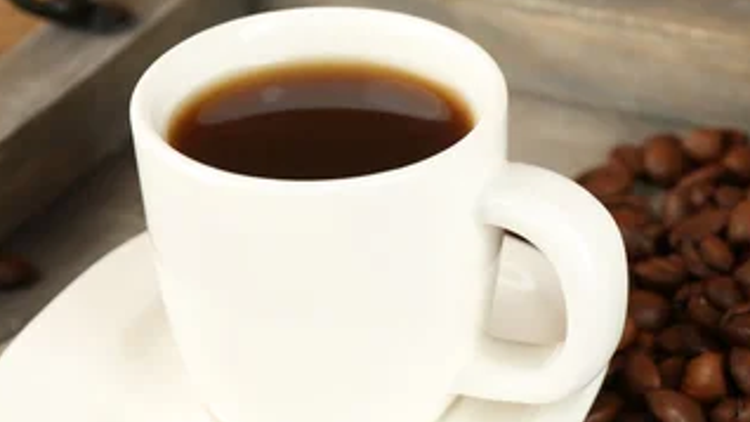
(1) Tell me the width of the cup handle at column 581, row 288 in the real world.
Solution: 2.6 cm
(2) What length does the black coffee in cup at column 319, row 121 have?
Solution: 5.5 cm
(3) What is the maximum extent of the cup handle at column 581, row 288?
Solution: 4.0 cm
